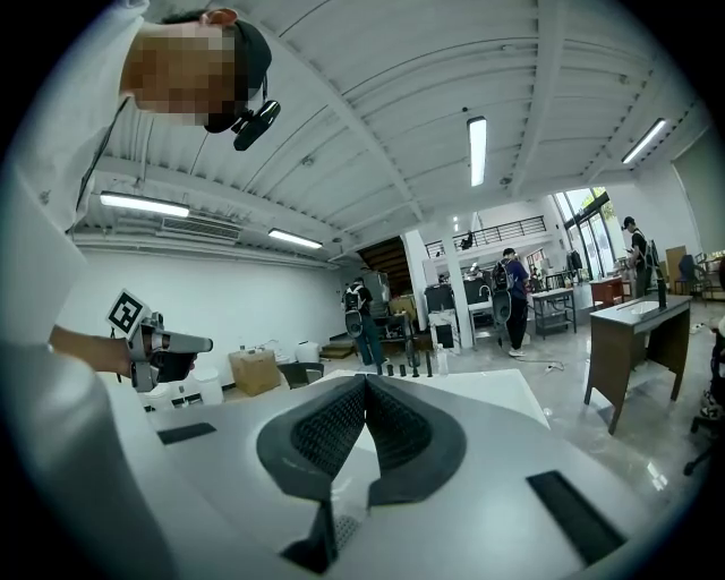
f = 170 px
### Using depth, how far is the surface at (269, 154) from the surface at (410, 196), in m?
1.97

### Point to a cardboard box.
(255, 370)

### Tell me how far into the scene the surface at (223, 326) sits, measured from the camera. Answer in m.
2.47

